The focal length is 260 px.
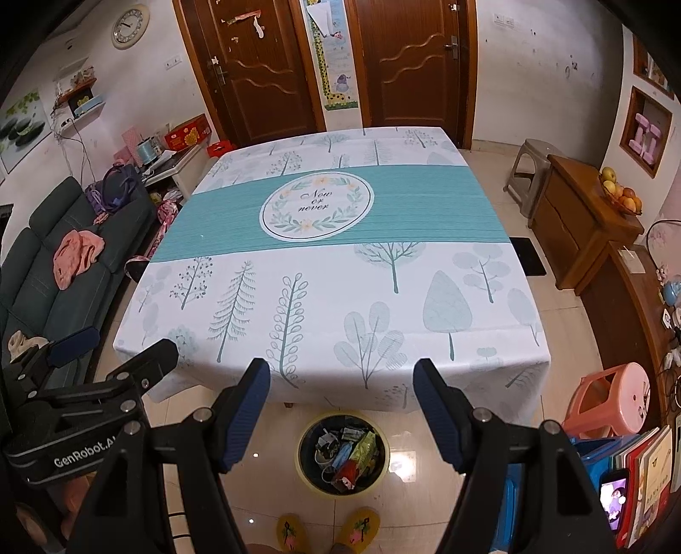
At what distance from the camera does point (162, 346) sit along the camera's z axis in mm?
118

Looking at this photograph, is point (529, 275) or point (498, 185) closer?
point (529, 275)

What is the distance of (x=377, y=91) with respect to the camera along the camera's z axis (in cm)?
160.8

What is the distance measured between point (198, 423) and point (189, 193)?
6.799 ft

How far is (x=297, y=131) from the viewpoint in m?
1.951

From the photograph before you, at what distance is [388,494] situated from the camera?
652mm

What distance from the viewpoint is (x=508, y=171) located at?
1.576 metres

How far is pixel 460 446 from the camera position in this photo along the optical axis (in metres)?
0.067

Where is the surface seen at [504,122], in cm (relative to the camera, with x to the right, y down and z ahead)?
(138.4, -145.0, 152.2)

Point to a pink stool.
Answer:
[608,396]

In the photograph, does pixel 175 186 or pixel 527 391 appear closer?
pixel 527 391

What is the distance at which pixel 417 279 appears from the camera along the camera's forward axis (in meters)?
0.311

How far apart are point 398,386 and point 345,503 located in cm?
69.8

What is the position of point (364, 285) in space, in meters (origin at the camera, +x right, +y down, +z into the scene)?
(0.028, -0.010, 0.319)

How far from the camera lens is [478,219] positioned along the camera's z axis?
35.8 cm

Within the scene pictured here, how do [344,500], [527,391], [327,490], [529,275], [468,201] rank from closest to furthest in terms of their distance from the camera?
[527,391] → [468,201] → [327,490] → [344,500] → [529,275]

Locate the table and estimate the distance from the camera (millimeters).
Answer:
(332, 289), 322 millimeters

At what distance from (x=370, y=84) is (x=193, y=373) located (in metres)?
2.198

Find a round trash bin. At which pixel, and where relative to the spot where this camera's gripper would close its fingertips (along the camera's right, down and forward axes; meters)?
[300, 454], offset (-0.105, 0.379, 0.447)

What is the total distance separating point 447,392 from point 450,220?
339 mm
